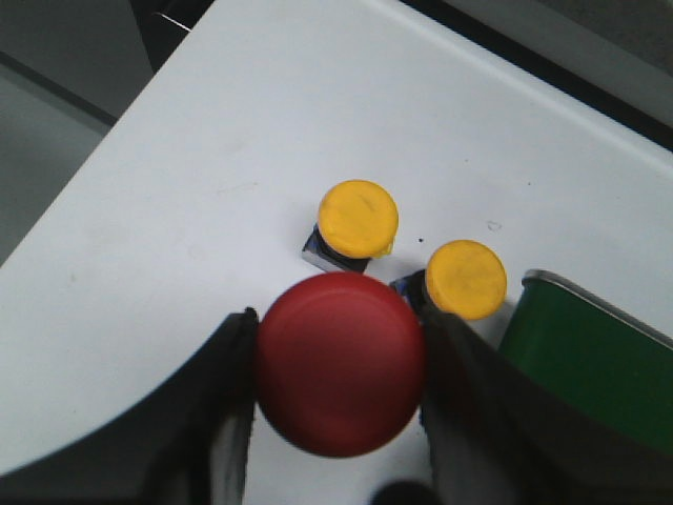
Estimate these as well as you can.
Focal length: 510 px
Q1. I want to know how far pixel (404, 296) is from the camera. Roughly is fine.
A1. 0.28m

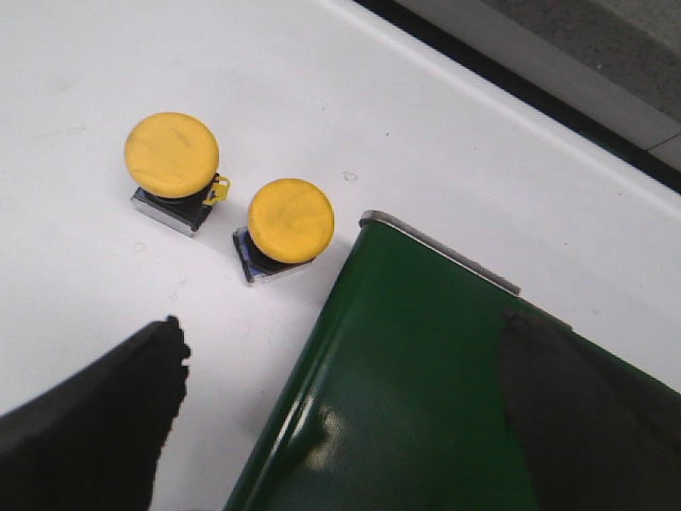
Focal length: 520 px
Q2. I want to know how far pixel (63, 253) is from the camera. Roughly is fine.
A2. 0.26m

